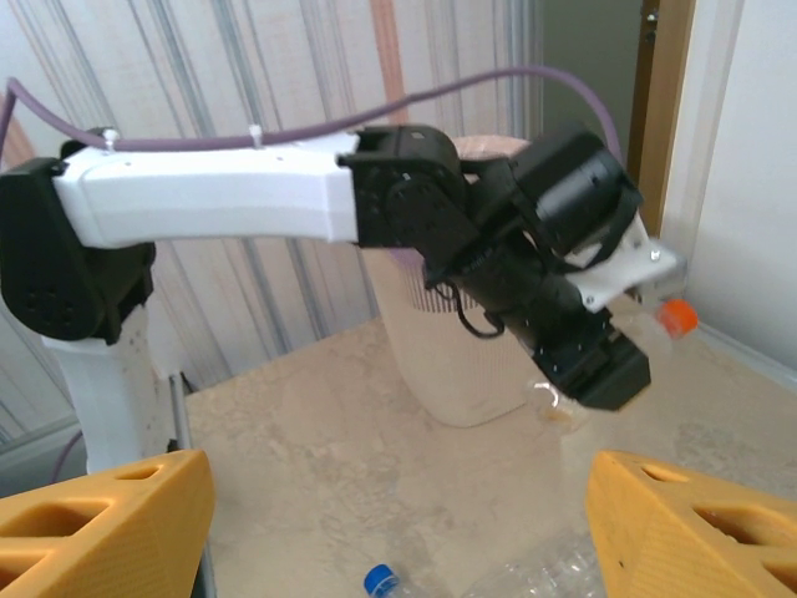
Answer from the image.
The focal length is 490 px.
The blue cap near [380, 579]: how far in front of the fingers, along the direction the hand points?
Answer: 22.3 cm
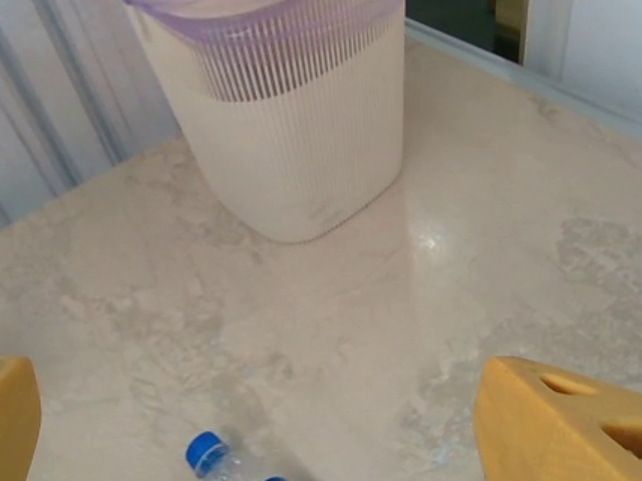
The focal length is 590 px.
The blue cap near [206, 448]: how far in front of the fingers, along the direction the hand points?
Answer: 23.7 cm
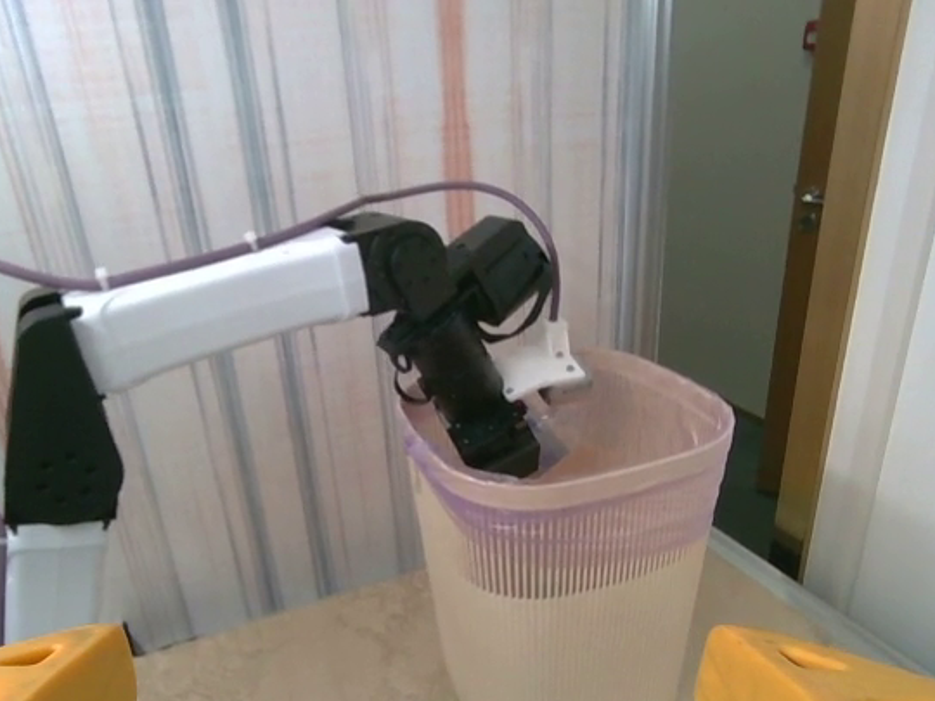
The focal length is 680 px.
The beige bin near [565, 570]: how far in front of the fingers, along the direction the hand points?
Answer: 32.4 cm
